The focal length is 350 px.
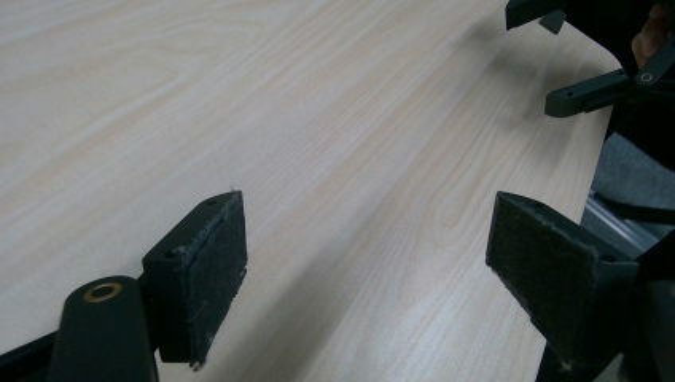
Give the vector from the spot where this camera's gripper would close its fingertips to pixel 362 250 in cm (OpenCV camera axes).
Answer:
(0.2, 2.1, 5.1)

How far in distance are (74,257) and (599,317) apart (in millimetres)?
162

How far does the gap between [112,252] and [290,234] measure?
71mm

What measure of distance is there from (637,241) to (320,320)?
1338mm

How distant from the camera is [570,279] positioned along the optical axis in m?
0.069

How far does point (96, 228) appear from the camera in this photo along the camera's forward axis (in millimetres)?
136

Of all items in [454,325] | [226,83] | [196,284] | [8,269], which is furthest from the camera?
[226,83]

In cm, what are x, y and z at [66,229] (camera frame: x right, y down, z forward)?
(-10.5, 1.5, 13.2)

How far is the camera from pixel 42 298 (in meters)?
0.120

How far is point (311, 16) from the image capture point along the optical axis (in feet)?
0.789

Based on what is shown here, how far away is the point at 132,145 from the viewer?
0.511ft

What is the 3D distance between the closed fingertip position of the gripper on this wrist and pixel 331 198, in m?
0.062

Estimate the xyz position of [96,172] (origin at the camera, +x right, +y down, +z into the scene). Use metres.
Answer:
(-0.103, -0.008, 0.146)

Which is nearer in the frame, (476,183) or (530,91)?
(476,183)

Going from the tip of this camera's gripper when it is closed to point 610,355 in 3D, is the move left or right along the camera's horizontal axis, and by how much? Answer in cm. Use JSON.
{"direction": "right", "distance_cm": 4.3}

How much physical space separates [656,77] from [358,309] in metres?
0.208

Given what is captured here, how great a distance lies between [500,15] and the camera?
32.2 cm

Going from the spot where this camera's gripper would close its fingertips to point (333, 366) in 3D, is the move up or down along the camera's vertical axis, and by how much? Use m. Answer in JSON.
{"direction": "down", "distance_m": 0.062}

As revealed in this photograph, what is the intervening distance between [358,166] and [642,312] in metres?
0.139

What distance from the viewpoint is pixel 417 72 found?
0.245 metres

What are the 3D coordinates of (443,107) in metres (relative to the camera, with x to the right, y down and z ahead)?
(0.072, -0.057, 0.234)

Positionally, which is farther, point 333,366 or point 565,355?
point 333,366

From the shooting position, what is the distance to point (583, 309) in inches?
2.61

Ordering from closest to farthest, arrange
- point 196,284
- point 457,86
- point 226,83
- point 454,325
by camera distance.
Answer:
point 196,284 → point 454,325 → point 226,83 → point 457,86

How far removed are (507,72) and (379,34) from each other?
0.365ft

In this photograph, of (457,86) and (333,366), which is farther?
(457,86)

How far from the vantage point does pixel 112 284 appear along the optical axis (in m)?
0.065
